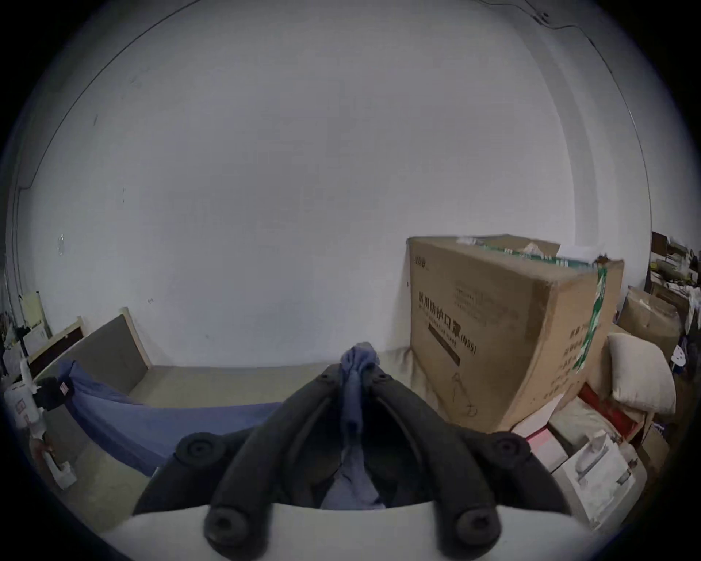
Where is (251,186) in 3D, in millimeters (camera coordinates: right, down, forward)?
(-367, -349, 663)

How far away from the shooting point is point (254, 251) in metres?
0.730

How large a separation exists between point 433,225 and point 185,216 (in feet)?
3.355

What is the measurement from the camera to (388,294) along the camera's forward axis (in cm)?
83.6

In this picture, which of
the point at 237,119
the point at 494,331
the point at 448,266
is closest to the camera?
the point at 494,331

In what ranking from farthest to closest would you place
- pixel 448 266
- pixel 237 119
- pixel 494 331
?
pixel 237 119
pixel 448 266
pixel 494 331

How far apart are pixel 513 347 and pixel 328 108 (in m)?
0.913

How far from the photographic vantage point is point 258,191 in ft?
2.204

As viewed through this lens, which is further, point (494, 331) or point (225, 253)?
point (225, 253)

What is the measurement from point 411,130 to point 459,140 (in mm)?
229

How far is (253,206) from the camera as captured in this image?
26.97 inches

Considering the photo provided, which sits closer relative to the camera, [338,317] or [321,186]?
[321,186]

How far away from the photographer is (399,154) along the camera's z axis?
683 millimetres

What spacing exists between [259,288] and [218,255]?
0.715 ft

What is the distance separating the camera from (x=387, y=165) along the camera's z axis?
69.3 centimetres

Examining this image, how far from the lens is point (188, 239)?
0.679 metres

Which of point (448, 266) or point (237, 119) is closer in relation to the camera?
point (448, 266)

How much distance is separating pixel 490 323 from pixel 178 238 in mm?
1093

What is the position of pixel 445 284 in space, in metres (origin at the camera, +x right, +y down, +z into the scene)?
(0.264, 0.010, 0.537)

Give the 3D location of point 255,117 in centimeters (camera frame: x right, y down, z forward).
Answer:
(-36.7, -63.1, 58.2)

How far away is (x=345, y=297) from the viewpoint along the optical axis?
2.687 ft

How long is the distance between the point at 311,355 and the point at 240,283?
1.422 feet

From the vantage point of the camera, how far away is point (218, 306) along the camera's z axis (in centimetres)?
76.9
